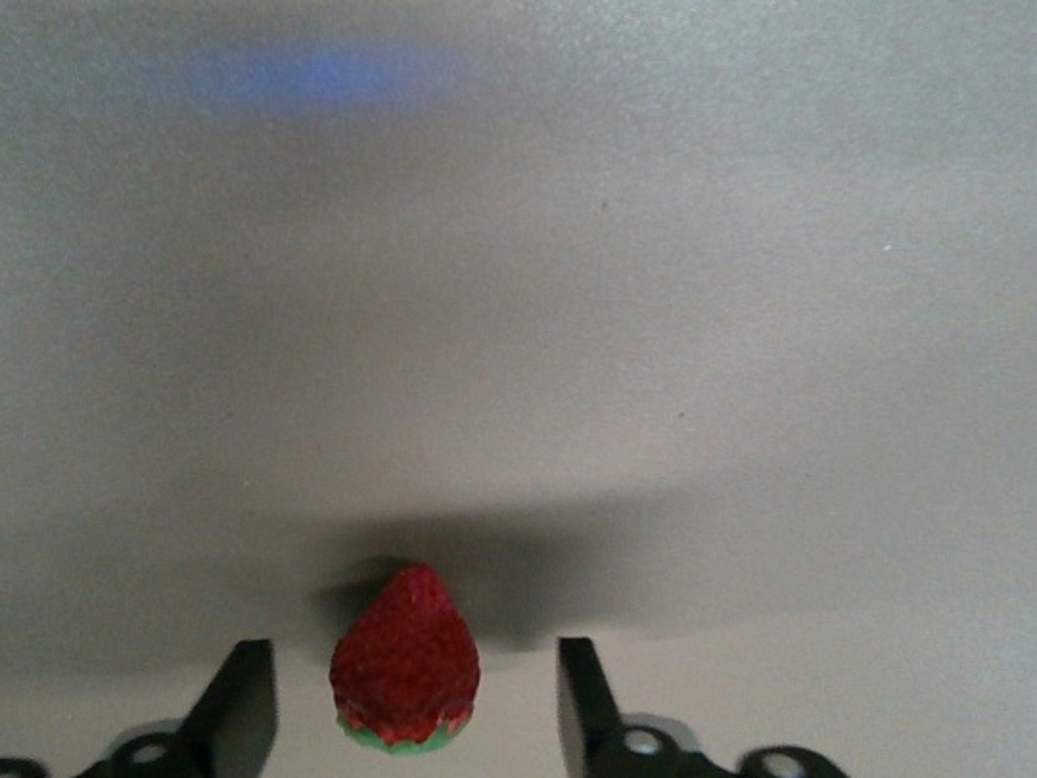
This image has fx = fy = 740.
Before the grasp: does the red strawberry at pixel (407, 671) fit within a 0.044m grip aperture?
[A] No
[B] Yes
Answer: B
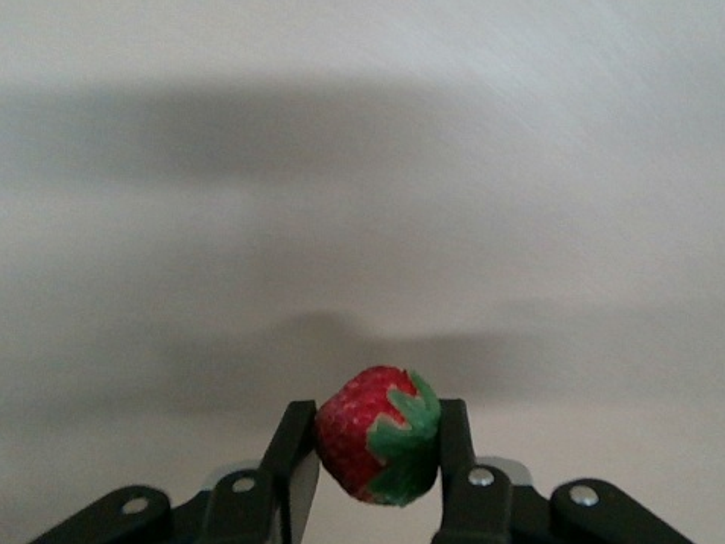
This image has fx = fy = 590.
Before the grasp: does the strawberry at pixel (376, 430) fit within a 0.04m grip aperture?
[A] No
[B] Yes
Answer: B
